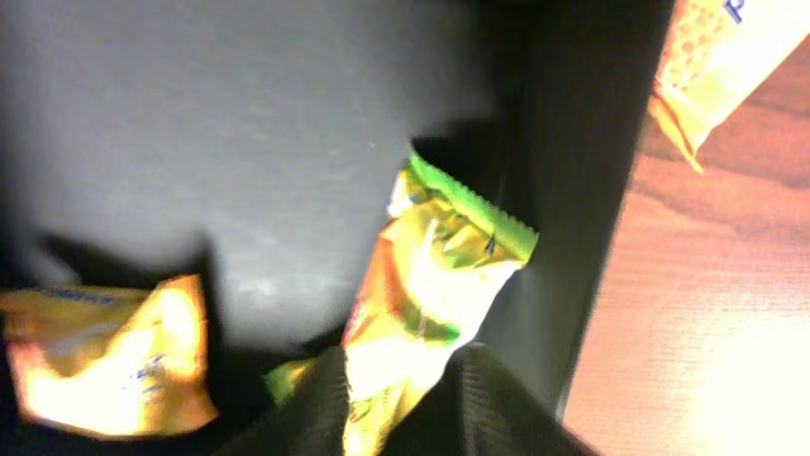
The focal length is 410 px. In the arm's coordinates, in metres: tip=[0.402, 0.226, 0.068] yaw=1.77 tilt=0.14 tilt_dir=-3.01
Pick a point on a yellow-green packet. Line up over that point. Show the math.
Yellow-green packet: pixel (437, 271)
Going straight down, the gripper lands at: (400, 301)
Offset right in the picture ≈ 0.011 m
Offset up in the picture ≈ 0.011 m
Picture right, in the arm's axes = (cos(yaw), sin(yaw)) = (cos(1.77), sin(1.77)) = (-0.198, 0.980)
Picture up, in the arm's axes = (-sin(yaw), cos(yaw)) = (-0.980, -0.198)
Move = offset right × picture right + offset up × picture up = 0.011 × (-0.198, 0.980) + 0.011 × (-0.980, -0.198) = (-0.013, 0.009) m
Goal = tip + move = (0.402, 0.226) + (-0.013, 0.009) = (0.389, 0.235) m
Distance to move = √((-0.013)² + 0.009²) = 0.016 m
Lined up before the move (within 0.02 m)? 0.016 < 0.02, so yes
